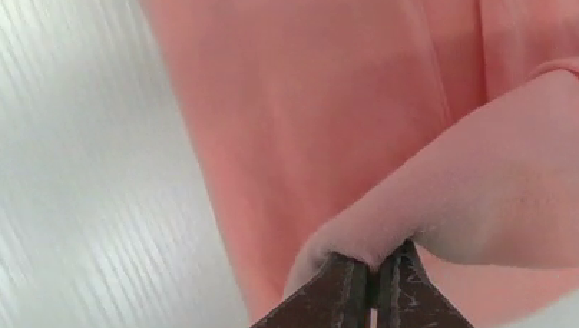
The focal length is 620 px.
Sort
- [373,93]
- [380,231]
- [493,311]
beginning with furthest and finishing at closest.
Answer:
[493,311] > [373,93] > [380,231]

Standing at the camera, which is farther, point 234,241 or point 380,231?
point 234,241

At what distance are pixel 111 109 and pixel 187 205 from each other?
0.139 feet

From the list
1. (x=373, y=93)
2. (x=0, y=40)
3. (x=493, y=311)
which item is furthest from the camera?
(x=493, y=311)

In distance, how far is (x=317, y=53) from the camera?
0.224 meters

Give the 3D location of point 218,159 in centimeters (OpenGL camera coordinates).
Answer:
(-2.4, 0.2, -22.8)

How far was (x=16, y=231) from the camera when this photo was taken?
0.223 meters

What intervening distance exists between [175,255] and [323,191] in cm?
5.9

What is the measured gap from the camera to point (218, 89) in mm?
221

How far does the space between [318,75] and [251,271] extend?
78mm

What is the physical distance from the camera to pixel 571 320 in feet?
0.991

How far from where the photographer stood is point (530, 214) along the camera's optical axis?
14.5 centimetres

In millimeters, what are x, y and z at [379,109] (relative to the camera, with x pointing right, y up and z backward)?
(35, 21, -235)

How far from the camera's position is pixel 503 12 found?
0.234 metres

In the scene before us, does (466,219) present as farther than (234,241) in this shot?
No

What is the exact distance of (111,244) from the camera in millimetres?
232

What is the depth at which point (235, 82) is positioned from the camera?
0.725 ft

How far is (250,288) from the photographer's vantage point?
245 mm

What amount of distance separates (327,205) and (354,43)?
62 mm

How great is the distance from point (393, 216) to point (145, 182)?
0.122 metres

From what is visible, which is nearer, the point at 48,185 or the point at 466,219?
the point at 466,219

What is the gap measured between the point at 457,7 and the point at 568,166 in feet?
0.356

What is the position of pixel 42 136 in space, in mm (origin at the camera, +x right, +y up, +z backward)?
(-77, 9, -217)
